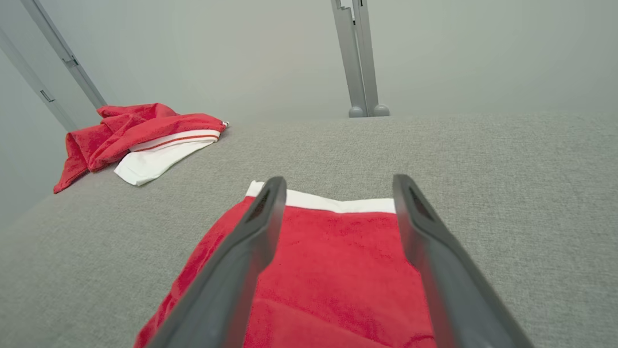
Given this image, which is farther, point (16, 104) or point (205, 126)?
point (16, 104)

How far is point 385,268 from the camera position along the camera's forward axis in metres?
0.172

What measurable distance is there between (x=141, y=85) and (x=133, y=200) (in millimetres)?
776

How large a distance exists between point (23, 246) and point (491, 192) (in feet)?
1.748

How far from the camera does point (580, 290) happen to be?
0.155m

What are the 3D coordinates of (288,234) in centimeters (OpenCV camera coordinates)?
(-1.4, 4.4, 20.7)

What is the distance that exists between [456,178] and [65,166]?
1.925 ft

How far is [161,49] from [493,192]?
932 millimetres

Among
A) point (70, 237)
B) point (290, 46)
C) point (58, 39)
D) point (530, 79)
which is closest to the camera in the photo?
point (70, 237)

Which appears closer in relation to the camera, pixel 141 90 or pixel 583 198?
pixel 583 198

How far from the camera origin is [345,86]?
0.694m

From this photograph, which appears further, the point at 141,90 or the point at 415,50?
the point at 141,90

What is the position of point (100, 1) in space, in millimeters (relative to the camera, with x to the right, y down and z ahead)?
(-604, -499, 811)

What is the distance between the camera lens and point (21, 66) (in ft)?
2.430

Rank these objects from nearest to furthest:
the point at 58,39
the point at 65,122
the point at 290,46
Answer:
the point at 290,46
the point at 65,122
the point at 58,39

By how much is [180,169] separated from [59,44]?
962 mm

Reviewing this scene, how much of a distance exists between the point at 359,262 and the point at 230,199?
7.02 inches

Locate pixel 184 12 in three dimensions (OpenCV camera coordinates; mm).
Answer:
(-322, -420, 731)

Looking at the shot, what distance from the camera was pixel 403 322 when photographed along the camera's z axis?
146 millimetres

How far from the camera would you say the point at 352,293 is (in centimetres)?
16.5

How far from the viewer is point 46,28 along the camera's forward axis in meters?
0.923

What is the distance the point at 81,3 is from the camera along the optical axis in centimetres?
84.4

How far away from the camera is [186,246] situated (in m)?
0.275
